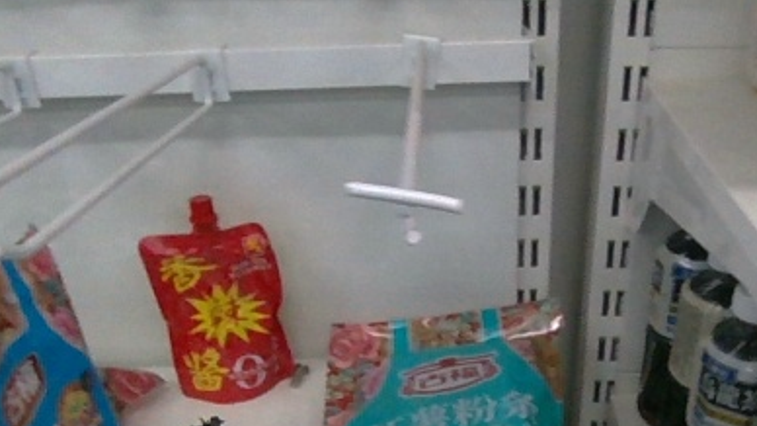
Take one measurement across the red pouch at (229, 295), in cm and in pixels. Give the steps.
Physical span: about 9.1 cm
Edges: (164, 315), (280, 280)
Apparent span = sqrt((280 - 164)^2 + (315 - 280)^2) = 121 px
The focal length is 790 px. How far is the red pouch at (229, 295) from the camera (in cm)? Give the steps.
Distance = focal length * physical span / apparent span = 790 * 9.1 / 121 = 59.4 cm
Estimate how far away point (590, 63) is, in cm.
62.2
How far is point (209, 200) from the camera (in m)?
0.57
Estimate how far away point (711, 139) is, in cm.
47.4
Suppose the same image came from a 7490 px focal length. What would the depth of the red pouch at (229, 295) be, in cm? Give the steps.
Distance = focal length * physical span / apparent span = 7490 * 9.1 / 121 = 563.3 cm
